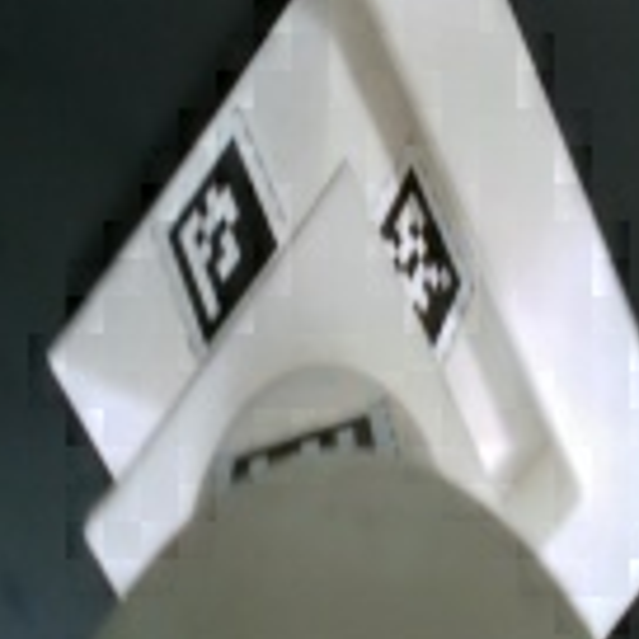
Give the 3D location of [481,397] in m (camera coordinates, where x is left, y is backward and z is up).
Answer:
(-0.039, -0.178, -0.011)

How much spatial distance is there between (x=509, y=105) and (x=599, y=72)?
4.4cm

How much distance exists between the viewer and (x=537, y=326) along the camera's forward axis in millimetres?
158

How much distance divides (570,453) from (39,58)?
0.428 feet

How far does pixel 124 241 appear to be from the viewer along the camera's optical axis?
180 millimetres

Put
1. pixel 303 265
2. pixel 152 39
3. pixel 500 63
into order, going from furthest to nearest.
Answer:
pixel 152 39 > pixel 500 63 > pixel 303 265

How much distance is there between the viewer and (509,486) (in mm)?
181

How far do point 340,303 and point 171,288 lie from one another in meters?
0.058

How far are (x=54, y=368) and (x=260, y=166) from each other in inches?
2.20

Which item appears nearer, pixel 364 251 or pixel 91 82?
pixel 364 251

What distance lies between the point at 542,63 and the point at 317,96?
5.9cm

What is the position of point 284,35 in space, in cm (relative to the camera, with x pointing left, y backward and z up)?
(0.8, -16.5, 3.5)

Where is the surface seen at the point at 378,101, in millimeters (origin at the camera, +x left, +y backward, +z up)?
(-13, -165, 27)

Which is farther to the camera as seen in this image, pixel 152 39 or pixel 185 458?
pixel 152 39

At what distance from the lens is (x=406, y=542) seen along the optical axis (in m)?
0.068

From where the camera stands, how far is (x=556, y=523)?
166 mm

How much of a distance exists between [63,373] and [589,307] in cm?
11.8

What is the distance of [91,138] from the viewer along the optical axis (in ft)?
0.580

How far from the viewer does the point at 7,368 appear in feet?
0.599

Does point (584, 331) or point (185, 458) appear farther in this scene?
point (584, 331)

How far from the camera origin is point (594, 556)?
0.166 meters

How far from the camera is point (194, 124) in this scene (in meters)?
0.178

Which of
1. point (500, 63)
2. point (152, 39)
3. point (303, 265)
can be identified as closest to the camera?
point (303, 265)
